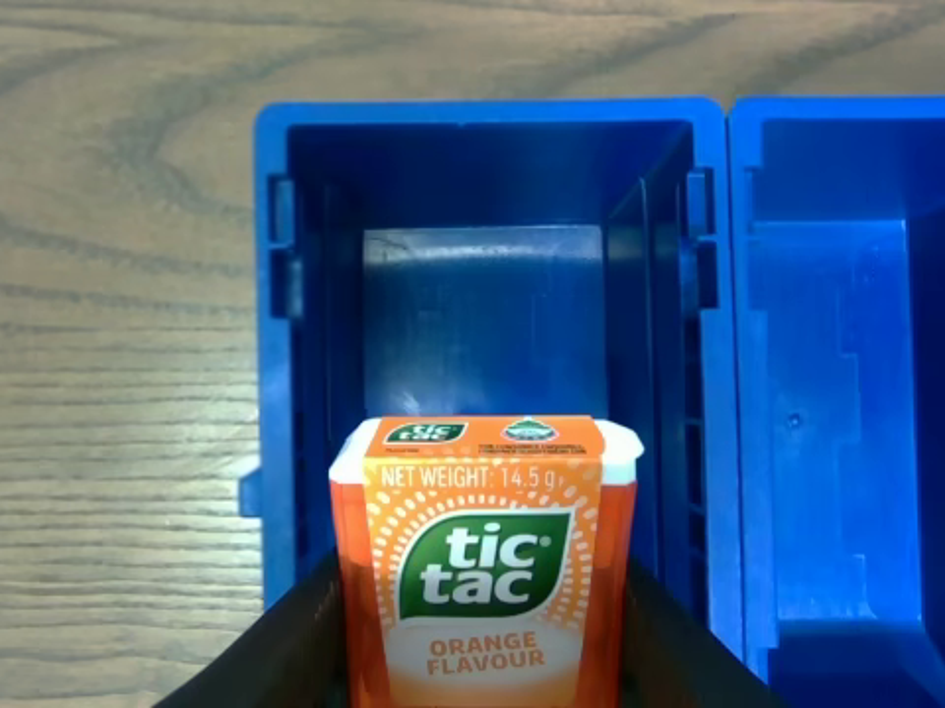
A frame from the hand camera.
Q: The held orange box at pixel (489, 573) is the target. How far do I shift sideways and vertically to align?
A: right by 3 mm; up by 18 mm
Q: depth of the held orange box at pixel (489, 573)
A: around 76 mm
